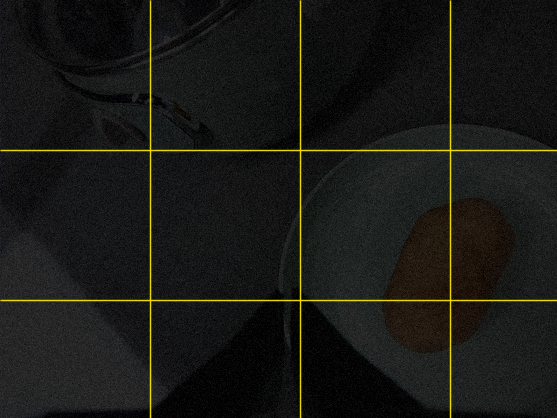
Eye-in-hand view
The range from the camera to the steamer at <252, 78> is 23.7 cm.
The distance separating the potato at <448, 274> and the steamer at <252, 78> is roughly 15.5 cm.
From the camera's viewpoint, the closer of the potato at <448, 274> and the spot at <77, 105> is the potato at <448, 274>.
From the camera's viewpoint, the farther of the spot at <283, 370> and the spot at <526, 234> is the spot at <283, 370>.
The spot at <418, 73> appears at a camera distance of 30.0 cm.
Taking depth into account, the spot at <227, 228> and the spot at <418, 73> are 19.2 cm apart.
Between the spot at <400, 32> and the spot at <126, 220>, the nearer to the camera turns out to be the spot at <400, 32>.
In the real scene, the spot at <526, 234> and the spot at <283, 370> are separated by 18.0 cm, point to point.
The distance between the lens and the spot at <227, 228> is 32.4 cm.
